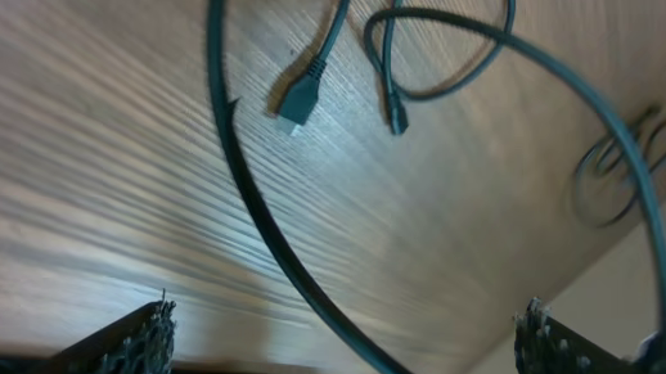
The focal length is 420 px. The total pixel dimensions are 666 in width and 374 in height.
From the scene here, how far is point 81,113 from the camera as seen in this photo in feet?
0.722

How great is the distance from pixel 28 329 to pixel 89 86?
7.31 inches

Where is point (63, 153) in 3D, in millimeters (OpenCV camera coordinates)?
(-145, -18, 229)

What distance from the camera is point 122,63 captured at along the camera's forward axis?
0.703ft

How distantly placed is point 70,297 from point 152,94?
0.524 feet

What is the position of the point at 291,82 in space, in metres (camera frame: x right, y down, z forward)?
(-0.026, -0.065, 0.262)

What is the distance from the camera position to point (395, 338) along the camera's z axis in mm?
571

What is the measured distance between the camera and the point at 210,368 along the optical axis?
16.35 inches

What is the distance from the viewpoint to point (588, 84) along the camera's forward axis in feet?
1.348

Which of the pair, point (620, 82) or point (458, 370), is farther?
point (458, 370)

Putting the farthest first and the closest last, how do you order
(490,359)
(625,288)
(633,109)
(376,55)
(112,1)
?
(490,359) → (625,288) → (633,109) → (376,55) → (112,1)

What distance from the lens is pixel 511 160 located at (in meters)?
0.431

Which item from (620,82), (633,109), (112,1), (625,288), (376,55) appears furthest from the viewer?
(625,288)

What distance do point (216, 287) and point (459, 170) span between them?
24.5 centimetres

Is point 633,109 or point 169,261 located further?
point 633,109

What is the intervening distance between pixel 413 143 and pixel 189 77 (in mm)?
188

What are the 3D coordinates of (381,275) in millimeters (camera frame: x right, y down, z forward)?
(53, 97, 455)

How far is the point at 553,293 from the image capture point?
777 millimetres

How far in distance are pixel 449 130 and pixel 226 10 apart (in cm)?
21.3

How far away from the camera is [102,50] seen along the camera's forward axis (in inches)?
8.14

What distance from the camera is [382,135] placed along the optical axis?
0.327 metres

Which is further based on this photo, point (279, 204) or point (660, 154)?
point (660, 154)

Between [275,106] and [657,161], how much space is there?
0.646 meters
